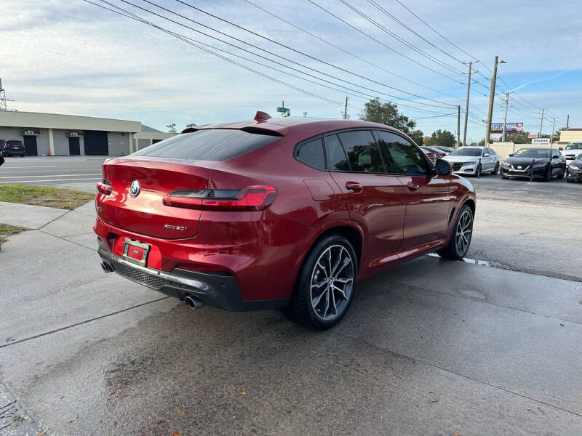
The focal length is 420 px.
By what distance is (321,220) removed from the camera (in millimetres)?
3131

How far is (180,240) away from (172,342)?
3.00ft

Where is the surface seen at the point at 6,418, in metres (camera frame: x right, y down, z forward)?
(-1.56, 1.10, 2.31)

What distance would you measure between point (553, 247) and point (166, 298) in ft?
18.7

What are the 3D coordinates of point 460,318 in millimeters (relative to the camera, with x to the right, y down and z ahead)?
(1507, 894, 3723)

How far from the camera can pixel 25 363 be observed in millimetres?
2855

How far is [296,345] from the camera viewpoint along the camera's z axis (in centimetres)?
320

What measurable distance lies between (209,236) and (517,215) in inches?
347

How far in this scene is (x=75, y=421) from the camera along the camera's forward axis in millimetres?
2291

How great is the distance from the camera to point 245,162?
9.41 feet

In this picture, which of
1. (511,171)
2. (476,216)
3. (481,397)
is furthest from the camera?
(511,171)

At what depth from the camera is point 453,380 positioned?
9.05ft

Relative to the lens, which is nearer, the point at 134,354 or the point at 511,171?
the point at 134,354

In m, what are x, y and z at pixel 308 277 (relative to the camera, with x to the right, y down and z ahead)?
(0.13, 0.45, 3.13)

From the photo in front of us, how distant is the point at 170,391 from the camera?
2.58 m

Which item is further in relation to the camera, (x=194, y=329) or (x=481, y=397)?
(x=194, y=329)

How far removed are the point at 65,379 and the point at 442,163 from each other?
13.7 ft

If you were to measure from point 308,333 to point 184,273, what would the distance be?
47.3 inches

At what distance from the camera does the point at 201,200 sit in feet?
8.84

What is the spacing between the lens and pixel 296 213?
294cm

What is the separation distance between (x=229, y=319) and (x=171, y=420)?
4.40ft

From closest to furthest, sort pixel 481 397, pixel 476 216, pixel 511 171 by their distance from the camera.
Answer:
pixel 481 397 → pixel 476 216 → pixel 511 171
